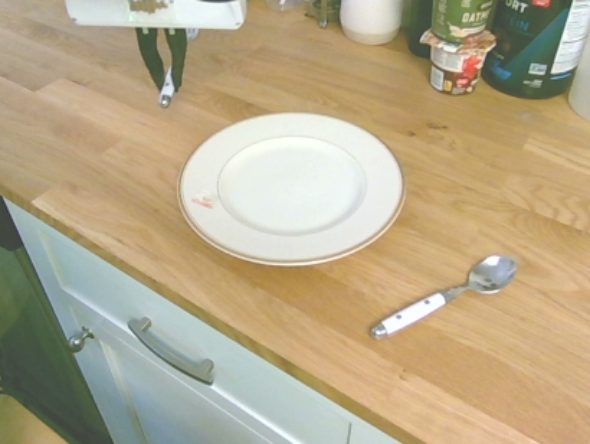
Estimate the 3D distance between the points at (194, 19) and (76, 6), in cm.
13.2
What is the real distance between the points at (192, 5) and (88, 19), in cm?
12.4
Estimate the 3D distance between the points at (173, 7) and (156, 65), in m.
0.090
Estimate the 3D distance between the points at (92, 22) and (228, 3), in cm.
16.1
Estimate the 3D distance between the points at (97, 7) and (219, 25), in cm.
13.7
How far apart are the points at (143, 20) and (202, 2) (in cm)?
7.5
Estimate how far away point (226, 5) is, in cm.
61.9
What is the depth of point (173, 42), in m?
0.666
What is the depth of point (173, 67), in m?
0.690
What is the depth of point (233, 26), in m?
0.638
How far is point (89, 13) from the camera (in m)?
0.640
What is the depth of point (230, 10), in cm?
62.2
